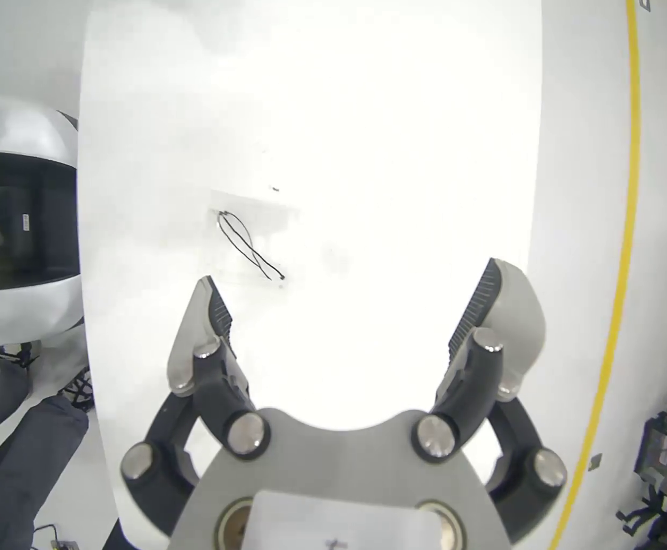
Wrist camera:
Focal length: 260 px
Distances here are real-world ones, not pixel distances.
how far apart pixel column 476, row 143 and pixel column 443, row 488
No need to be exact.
16 in.

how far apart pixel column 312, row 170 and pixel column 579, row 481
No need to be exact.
104 in.

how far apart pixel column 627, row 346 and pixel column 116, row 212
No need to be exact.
99 in.

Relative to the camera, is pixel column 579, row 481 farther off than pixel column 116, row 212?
Yes.

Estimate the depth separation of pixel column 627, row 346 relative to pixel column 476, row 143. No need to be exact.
46 in.

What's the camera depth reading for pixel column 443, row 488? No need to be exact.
2 in.

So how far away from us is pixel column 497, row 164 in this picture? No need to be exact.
14 in.

